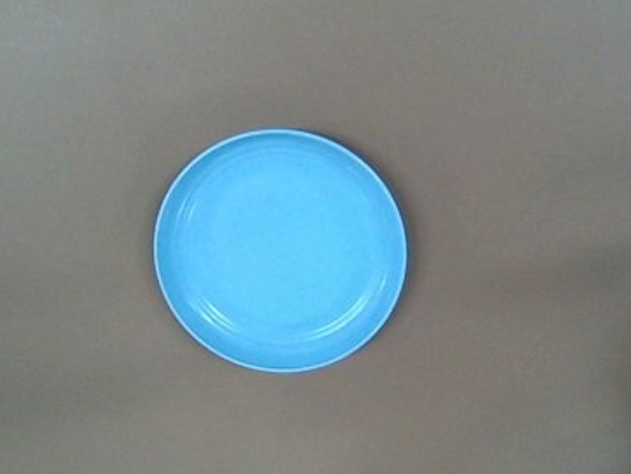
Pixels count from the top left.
(1) Tell me if the blue plate is wider than 100 millimeters. Reply YES or NO.
Solution: YES
